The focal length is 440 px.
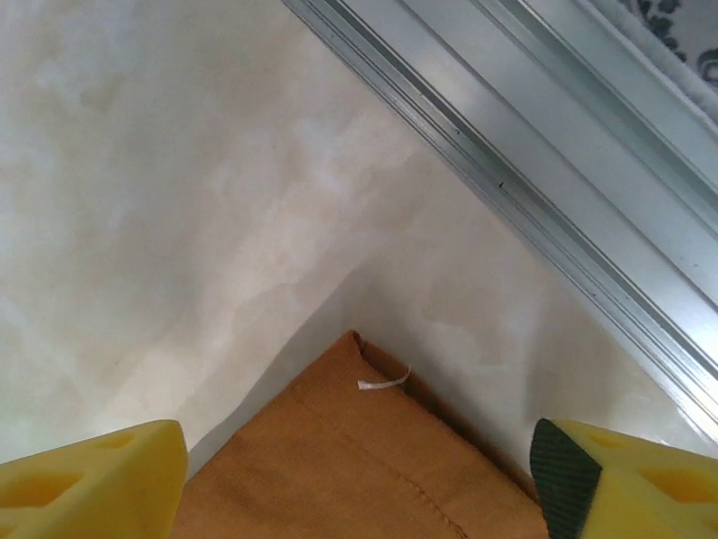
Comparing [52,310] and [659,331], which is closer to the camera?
[659,331]

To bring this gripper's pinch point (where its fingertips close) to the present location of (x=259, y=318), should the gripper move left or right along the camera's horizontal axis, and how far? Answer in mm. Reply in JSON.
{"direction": "left", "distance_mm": 25}

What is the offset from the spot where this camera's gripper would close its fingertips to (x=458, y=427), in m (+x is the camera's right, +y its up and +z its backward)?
(0.023, -0.001, -0.011)

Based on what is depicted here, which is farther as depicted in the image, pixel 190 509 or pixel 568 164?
pixel 190 509

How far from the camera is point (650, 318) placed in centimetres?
9.6

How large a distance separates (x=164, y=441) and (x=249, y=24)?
9.0cm

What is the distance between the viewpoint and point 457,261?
9.8 cm

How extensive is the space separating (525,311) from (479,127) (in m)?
0.042

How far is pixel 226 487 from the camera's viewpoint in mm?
116

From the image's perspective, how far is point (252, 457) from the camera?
11.3 centimetres

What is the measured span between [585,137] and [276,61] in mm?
70

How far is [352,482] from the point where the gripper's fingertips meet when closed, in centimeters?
2.3

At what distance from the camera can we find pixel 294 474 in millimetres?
112

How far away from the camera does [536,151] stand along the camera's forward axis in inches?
3.83

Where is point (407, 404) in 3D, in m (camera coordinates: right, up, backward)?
(0.011, -0.031, -0.103)

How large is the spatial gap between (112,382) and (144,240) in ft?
0.132

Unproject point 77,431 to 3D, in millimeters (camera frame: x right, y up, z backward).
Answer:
(-79, -44, -122)

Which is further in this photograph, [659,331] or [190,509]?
[190,509]

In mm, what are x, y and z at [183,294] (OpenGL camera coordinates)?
(-44, -5, -110)

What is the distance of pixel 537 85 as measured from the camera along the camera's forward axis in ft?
0.312

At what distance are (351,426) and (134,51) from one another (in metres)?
0.103

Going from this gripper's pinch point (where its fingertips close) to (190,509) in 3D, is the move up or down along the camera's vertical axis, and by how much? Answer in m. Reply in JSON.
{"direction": "down", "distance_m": 0.028}

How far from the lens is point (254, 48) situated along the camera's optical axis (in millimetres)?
98

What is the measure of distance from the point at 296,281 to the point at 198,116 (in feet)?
0.147

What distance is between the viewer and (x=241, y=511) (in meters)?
0.117
